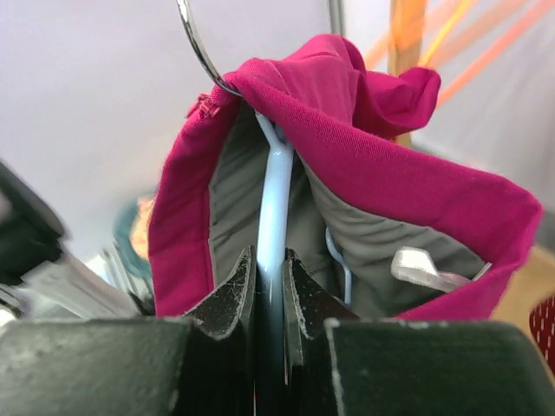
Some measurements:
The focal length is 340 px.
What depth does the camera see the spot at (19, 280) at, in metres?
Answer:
That's 0.376m.
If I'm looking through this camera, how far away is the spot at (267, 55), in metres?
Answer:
The depth is 0.827m.
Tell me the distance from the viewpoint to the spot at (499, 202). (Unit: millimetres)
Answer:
The spot at (499, 202) sits about 140mm away.
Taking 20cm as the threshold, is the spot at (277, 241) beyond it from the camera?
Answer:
No.
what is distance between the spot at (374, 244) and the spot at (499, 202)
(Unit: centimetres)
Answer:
Around 5.4cm, point to point.
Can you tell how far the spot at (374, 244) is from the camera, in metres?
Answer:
That's 0.158m.
